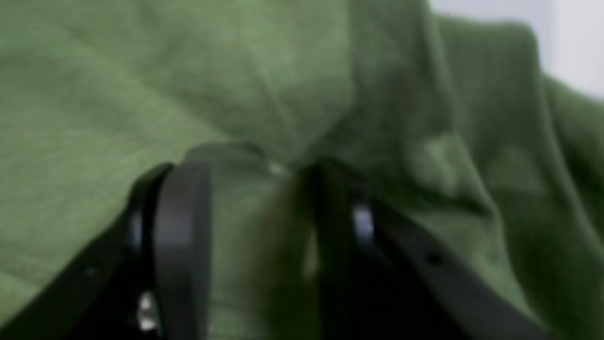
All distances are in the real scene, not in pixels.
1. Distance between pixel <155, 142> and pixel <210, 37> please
2.9cm
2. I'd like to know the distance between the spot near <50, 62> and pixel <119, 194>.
3.8cm
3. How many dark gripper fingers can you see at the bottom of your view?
You can see two dark gripper fingers.
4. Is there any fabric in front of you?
Yes, there is fabric in front of you.
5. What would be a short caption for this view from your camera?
Gripper fingers over wrinkled green cloth
